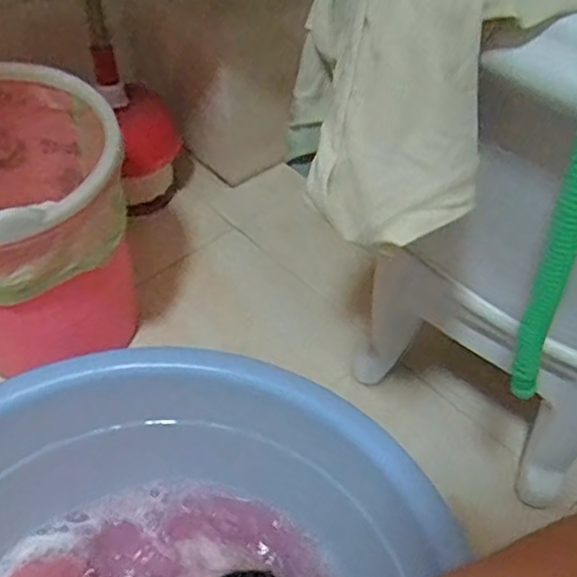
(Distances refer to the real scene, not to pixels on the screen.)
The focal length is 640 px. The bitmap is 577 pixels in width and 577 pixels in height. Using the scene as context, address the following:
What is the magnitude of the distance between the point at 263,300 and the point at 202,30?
0.360m

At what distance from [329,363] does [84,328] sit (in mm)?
304

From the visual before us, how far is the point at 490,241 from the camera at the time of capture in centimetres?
50.7

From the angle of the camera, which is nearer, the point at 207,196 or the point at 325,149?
the point at 325,149

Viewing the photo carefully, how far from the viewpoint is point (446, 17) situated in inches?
14.01

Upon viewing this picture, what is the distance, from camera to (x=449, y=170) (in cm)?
36.6

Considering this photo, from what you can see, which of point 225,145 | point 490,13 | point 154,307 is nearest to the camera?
point 490,13

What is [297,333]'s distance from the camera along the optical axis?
2.862 feet

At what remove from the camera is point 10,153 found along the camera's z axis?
79.0 centimetres

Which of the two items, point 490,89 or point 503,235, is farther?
point 503,235

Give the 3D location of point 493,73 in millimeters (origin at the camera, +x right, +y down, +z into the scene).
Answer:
(115, -118, 379)

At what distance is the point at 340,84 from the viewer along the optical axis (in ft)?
1.271

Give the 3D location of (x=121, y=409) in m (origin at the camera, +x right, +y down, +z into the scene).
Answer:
(-0.152, 0.112, 0.580)

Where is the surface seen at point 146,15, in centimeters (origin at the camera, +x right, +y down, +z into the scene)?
(-19.6, -37.1, 96.1)

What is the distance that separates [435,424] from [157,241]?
1.527 feet

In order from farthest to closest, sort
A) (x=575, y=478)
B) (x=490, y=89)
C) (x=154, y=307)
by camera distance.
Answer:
(x=154, y=307) > (x=575, y=478) > (x=490, y=89)

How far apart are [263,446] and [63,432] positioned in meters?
0.182

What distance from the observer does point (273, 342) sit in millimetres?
864

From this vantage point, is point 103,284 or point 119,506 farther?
point 103,284

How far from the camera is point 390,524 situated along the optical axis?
1.718ft

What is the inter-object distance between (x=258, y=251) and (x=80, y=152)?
0.282m

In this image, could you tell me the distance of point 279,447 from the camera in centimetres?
59.2

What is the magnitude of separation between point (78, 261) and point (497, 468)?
50.3cm
